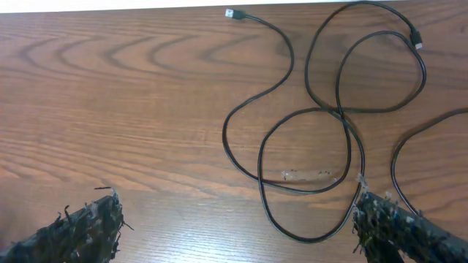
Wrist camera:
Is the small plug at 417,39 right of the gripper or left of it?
Right.
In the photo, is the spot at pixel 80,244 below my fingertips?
Yes.
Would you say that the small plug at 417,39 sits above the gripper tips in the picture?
Yes.
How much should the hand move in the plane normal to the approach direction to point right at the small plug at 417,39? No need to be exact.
Right: 29 cm and up: 5 cm.
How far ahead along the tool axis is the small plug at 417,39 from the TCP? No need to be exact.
~33 cm.
